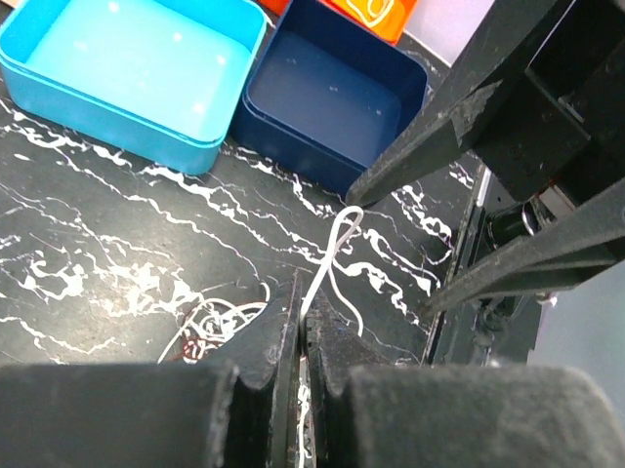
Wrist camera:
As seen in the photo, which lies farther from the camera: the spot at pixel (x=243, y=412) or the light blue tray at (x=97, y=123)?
the light blue tray at (x=97, y=123)
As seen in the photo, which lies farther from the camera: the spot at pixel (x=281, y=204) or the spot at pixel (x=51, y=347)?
the spot at pixel (x=281, y=204)
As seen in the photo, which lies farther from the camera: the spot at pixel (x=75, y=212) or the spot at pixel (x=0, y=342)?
the spot at pixel (x=75, y=212)
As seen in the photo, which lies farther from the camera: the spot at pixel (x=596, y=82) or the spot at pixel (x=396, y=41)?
the spot at pixel (x=396, y=41)
